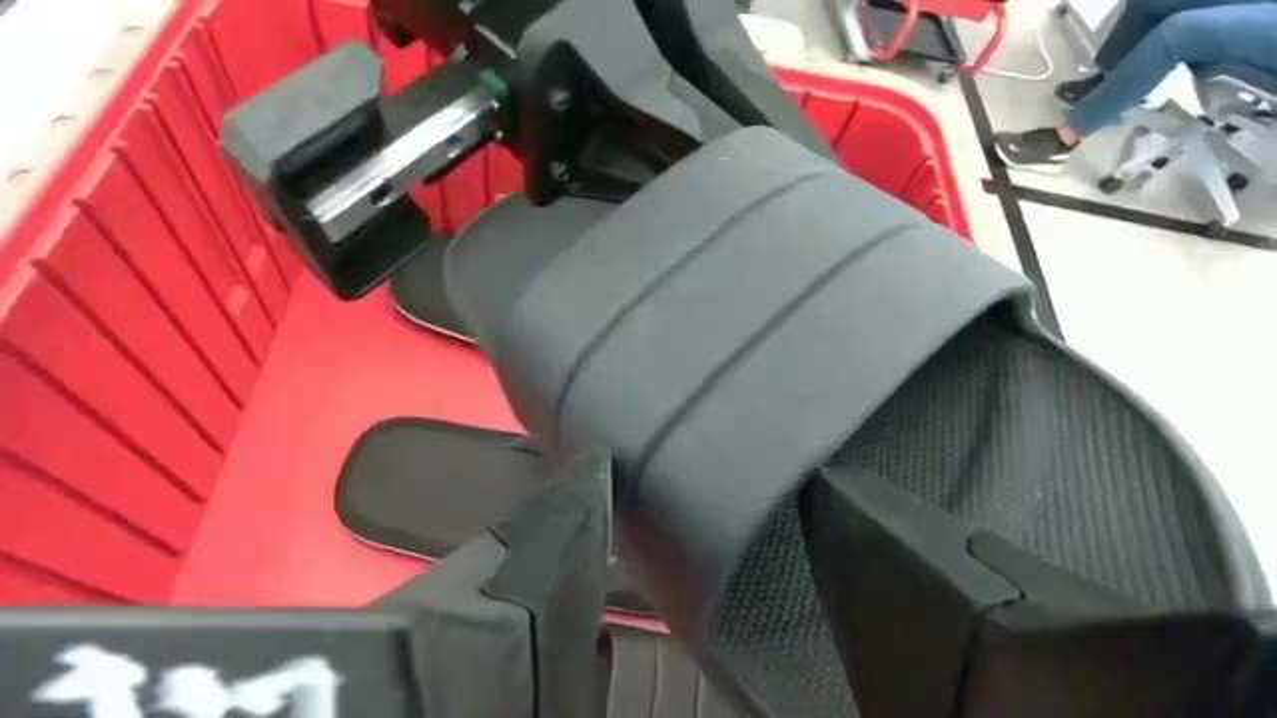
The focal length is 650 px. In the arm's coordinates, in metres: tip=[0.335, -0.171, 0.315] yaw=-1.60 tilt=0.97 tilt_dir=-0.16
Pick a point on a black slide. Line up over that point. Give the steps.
Black slide: at (435, 479)
Where the gripper would land: (704, 473)
Gap right in the picture ≈ -0.085 m
Gap up in the picture ≈ 0.123 m
Picture right, in the arm's axes = (cos(yaw), sin(yaw)) = (cos(-1.60), sin(-1.60)) = (-0.029, -1.000)
Picture up, in the arm's axes = (-sin(yaw), cos(yaw)) = (1.000, -0.029)
Move = gap right × picture right + gap up × picture up = -0.085 × (-0.029, -1.000) + 0.123 × (1.000, -0.029) = (0.125, 0.081) m
Goal = tip + move = (0.335, -0.171) + (0.125, 0.081) = (0.460, -0.090) m
Distance to move = √(0.125² + 0.081²) = 0.149 m
Already lined up (within 0.02 m)? 0.149 ≥ 0.02, so no
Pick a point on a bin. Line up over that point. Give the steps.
Bin: at (196, 377)
Where the gripper would land: (704, 473)
Gap right in the picture ≈ -0.213 m
Gap up in the picture ≈ 0.145 m
Picture right, in the arm's axes = (cos(yaw), sin(yaw)) = (cos(-1.60), sin(-1.60)) = (-0.029, -1.000)
Picture up, in the arm's axes = (-sin(yaw), cos(yaw)) = (1.000, -0.029)
Move = gap right × picture right + gap up × picture up = -0.213 × (-0.029, -1.000) + 0.145 × (1.000, -0.029) = (0.151, 0.209) m
Goal = tip + move = (0.335, -0.171) + (0.151, 0.209) = (0.486, 0.038) m
Distance to move = √(0.151² + 0.209²) = 0.258 m
Already lined up (within 0.02 m)? 0.258 ≥ 0.02, so no
